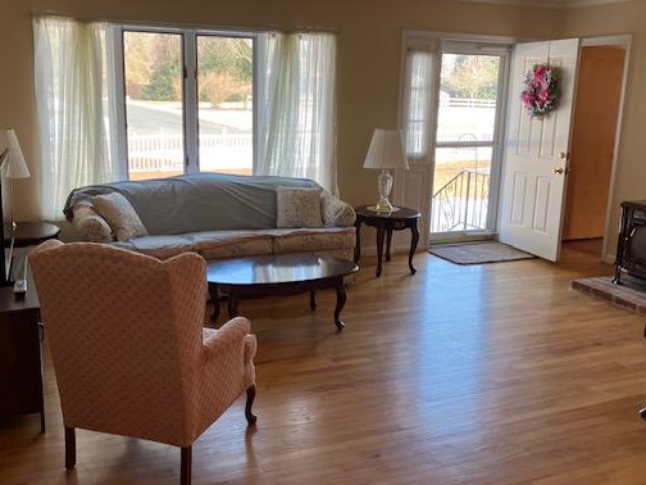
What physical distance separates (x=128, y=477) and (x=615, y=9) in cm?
589

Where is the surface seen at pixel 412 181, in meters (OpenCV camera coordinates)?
(0.91, -0.62, 6.55)

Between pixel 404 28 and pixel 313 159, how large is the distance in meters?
1.53

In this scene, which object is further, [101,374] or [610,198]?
[610,198]

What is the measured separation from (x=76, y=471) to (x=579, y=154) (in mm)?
6337

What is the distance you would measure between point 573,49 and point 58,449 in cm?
538

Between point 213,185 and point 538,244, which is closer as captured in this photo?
point 213,185

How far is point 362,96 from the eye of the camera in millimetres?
6081

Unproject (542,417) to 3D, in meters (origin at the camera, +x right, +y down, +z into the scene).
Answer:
(1.12, 0.89, 3.30)

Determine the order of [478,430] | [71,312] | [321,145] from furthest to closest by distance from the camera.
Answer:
1. [321,145]
2. [478,430]
3. [71,312]

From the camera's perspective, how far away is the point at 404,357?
400 cm

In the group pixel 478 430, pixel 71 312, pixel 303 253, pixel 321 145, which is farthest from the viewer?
pixel 321 145

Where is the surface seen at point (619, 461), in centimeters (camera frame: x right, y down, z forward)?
(134, 99, 292)

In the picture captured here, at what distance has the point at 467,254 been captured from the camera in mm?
6532

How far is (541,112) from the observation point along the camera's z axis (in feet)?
20.6

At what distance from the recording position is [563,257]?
6.60m

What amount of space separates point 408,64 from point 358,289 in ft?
7.67

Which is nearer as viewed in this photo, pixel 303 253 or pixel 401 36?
pixel 303 253

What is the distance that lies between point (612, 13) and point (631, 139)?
1.23 m

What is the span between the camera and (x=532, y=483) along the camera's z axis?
273 cm

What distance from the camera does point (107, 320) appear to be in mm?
2393

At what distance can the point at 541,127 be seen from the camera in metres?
6.38

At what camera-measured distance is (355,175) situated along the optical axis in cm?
622
